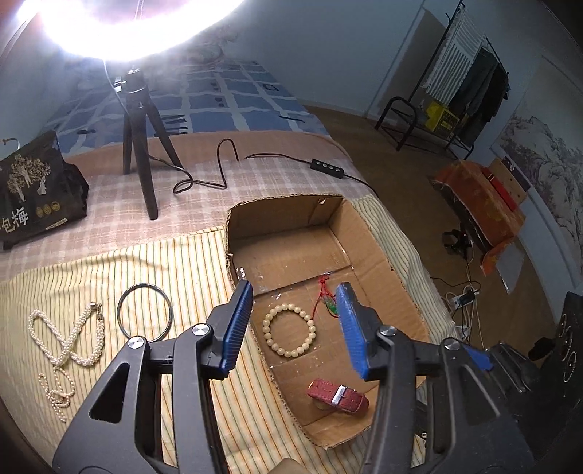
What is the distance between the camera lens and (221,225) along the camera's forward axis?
29.8 cm

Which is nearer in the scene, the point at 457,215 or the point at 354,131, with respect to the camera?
the point at 457,215

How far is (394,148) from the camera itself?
1.59 metres

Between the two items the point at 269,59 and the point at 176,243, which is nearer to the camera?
the point at 176,243

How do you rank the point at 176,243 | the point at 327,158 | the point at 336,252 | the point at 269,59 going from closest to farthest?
the point at 176,243
the point at 336,252
the point at 327,158
the point at 269,59

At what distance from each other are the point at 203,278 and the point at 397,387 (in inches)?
9.35

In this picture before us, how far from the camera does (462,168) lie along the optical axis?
1.17 meters

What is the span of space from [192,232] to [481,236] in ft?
5.39

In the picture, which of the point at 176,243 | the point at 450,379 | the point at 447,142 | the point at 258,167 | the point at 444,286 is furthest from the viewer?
the point at 447,142

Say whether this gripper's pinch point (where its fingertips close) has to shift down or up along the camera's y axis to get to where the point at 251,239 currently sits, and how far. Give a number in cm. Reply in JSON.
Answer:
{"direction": "up", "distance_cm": 2.2}

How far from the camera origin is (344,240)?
31.5cm

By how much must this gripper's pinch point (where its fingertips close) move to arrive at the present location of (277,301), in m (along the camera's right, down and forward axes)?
(-0.016, 0.047, 0.119)

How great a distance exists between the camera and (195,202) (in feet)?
1.02

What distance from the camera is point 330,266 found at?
296mm

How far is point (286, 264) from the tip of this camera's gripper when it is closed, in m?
0.15

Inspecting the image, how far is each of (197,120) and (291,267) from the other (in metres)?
0.45

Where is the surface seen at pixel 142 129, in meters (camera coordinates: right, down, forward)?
(-0.187, -0.125, 0.214)

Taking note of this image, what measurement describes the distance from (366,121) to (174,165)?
6.364 feet

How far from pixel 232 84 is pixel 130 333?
2.860 feet

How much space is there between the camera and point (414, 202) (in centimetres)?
116.8

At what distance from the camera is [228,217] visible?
0.23m

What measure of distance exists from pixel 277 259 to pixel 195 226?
0.12 meters

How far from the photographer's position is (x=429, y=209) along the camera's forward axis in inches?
46.25

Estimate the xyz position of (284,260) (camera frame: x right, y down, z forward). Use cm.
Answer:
(-0.9, 3.9, 28.3)

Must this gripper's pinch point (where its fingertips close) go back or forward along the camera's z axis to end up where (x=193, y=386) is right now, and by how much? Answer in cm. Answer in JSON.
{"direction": "back", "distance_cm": 8.3}

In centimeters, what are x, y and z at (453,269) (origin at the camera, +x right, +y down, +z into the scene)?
(80.6, 19.8, 90.4)
